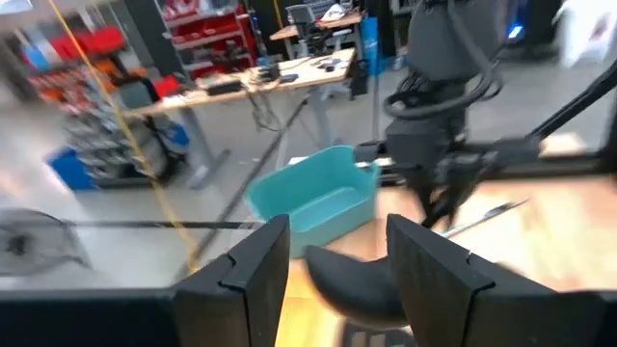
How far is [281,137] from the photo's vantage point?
337.4 centimetres

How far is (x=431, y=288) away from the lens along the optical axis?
0.073 metres

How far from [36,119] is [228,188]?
400.0 centimetres

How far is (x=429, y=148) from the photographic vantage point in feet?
0.877

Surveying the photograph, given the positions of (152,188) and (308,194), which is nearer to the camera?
(308,194)

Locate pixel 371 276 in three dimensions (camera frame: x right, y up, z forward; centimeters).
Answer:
(4.0, -6.6, 20.8)

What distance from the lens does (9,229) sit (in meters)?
2.129

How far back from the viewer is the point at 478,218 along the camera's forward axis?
0.632 meters

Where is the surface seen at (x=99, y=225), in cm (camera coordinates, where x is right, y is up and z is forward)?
(-185.0, -42.5, 270.8)

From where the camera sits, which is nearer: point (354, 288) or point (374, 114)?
point (354, 288)

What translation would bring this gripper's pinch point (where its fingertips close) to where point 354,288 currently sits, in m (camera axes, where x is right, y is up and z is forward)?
(0.018, -0.055, 0.095)

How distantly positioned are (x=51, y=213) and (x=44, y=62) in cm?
145.9

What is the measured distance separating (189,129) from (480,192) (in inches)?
110.38

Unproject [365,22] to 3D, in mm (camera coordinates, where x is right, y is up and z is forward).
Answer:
(671, 1881, 3794)

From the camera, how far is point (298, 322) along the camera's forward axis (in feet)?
1.748

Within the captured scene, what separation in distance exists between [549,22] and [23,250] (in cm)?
523.9

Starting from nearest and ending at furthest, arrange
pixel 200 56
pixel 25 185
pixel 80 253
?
pixel 80 253 < pixel 25 185 < pixel 200 56

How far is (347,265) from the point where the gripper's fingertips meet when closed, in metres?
0.119

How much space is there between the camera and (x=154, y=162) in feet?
9.675

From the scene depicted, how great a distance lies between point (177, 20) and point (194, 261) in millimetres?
4541

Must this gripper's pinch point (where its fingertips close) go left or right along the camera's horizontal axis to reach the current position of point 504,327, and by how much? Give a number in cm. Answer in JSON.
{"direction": "right", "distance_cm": 2.1}

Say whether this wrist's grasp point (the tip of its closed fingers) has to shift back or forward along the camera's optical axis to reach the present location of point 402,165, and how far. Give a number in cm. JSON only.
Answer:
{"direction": "forward", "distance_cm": 18.3}

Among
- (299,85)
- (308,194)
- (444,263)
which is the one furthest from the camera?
(299,85)

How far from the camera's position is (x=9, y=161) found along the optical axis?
154.30 inches

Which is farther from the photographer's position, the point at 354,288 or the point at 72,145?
the point at 72,145

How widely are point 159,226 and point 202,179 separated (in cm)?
64.0

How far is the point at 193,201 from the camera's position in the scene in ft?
8.810
